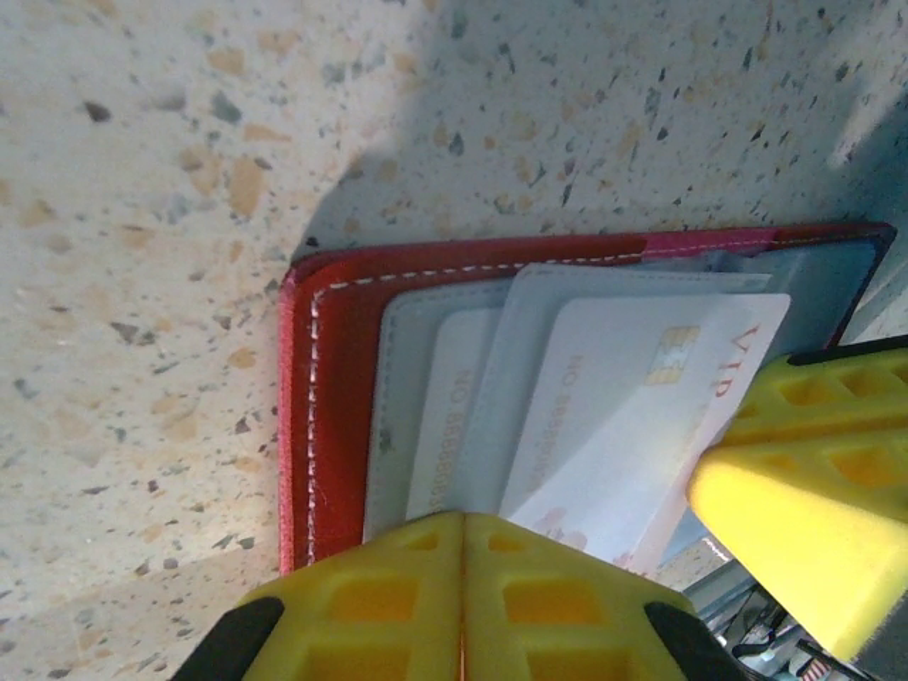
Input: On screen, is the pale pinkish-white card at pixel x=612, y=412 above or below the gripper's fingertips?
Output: In the photo, the pale pinkish-white card at pixel x=612, y=412 is above the gripper's fingertips.
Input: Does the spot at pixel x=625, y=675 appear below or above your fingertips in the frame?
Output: In the frame, the spot at pixel x=625, y=675 is below the fingertips.
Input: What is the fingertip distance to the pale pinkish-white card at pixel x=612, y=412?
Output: Looks like 3.5 cm.
